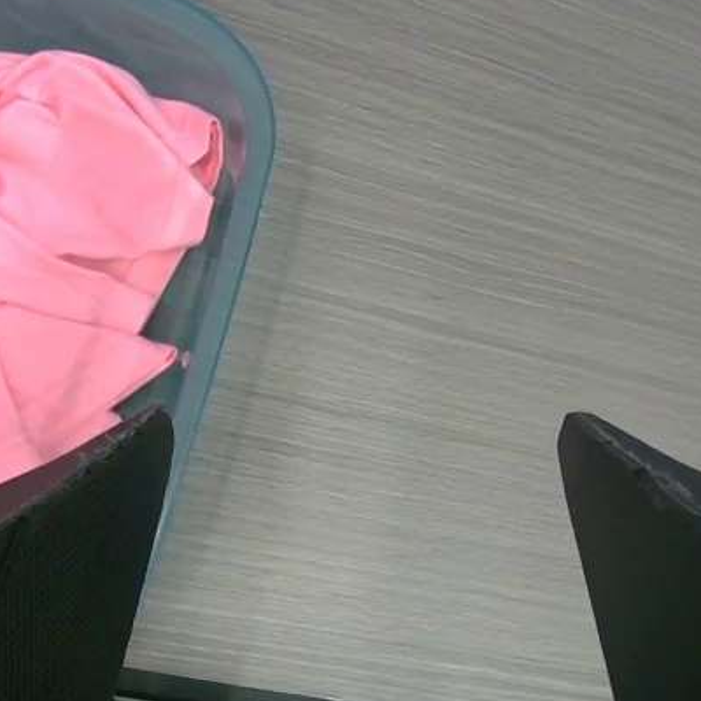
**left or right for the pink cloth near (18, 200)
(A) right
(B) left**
(B) left

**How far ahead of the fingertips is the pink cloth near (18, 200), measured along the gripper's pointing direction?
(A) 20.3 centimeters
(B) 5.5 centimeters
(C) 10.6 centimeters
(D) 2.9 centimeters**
(A) 20.3 centimeters

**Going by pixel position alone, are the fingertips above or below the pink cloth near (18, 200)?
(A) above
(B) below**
(B) below

